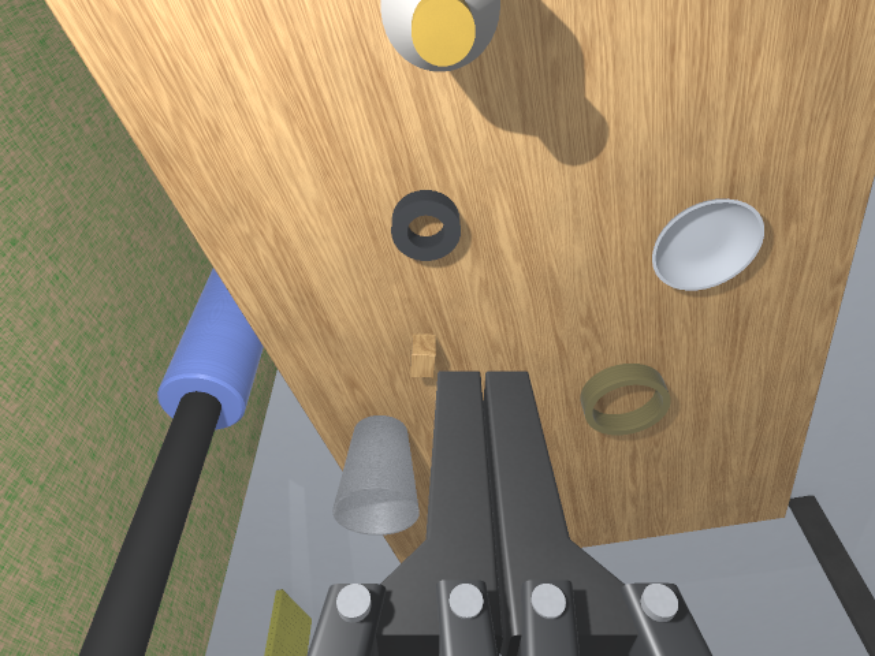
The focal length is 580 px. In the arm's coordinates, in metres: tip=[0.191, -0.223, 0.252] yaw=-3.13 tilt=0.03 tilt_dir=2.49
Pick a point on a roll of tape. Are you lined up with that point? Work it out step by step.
Roll of tape: at (419, 208)
Spot straight below the gripper: (444, 64)
Error right in the image ≈ -0.014 m
Error up in the image ≈ -0.149 m
Image right, in the arm's axes = (cos(yaw), sin(yaw)) = (cos(-3.13), sin(-3.13)) = (-1.000, -0.012)
Image up, in the arm's axes = (-sin(yaw), cos(yaw)) = (0.012, -1.000)
Move = error right · image right + error up · image up = -0.014 · (-1.000, -0.012) + (-0.149) · (0.012, -1.000) = (0.012, 0.149) m
New position = tip + move = (0.191, -0.223) + (0.012, 0.149) = (0.203, -0.074) m
Length of the move = √(0.012² + 0.149²) = 0.149 m
Lined up (within 0.02 m)? 0.149 ≥ 0.02, so no
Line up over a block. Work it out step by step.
Block: at (423, 356)
Spot straight below the gripper: (444, 64)
Error right in the image ≈ -0.013 m
Error up in the image ≈ -0.304 m
Image right, in the arm's axes = (cos(yaw), sin(yaw)) = (cos(-3.13), sin(-3.13)) = (-1.000, -0.012)
Image up, in the arm's axes = (-sin(yaw), cos(yaw)) = (0.012, -1.000)
Move = error right · image right + error up · image up = -0.013 · (-1.000, -0.012) + (-0.304) · (0.012, -1.000) = (0.009, 0.304) m
New position = tip + move = (0.191, -0.223) + (0.009, 0.304) = (0.200, 0.081) m
Length of the move = √(0.009² + 0.304²) = 0.304 m
Lined up before the move (within 0.02 m)? 0.304 ≥ 0.02, so no
